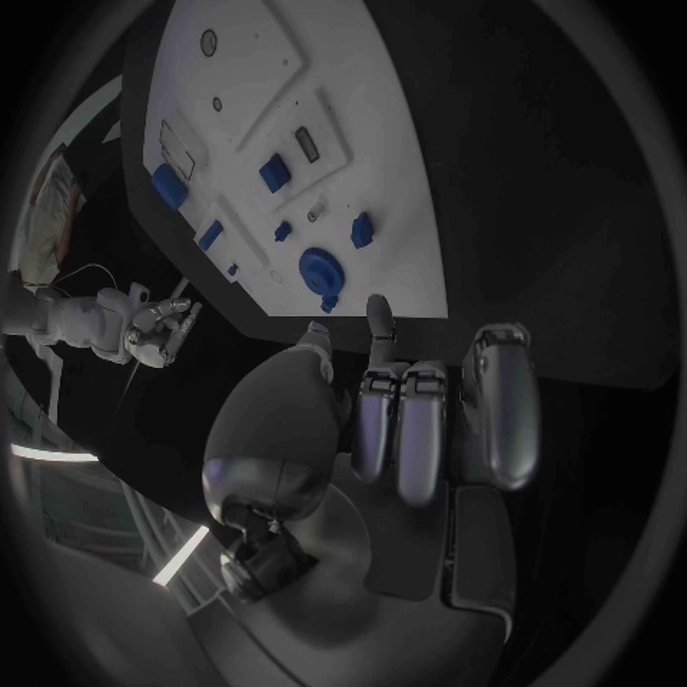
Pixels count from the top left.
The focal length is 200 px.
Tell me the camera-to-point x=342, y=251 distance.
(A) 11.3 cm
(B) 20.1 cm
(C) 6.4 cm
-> B
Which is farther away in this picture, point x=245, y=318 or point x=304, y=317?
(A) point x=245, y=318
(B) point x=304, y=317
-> A
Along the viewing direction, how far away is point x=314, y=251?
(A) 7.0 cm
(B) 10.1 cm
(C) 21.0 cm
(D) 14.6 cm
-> C
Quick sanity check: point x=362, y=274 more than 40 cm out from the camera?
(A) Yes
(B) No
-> B
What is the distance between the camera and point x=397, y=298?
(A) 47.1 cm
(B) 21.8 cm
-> B
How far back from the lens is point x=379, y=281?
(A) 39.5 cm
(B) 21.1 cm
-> B
